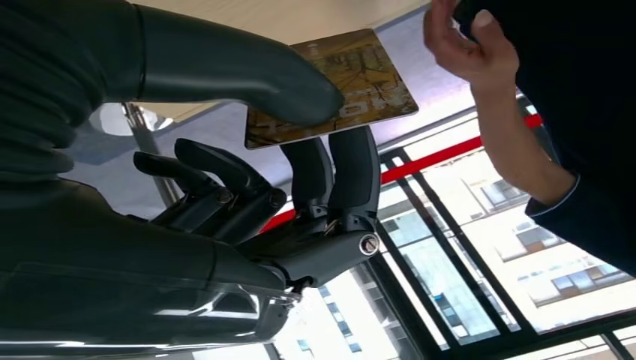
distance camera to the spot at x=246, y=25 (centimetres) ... 51.3
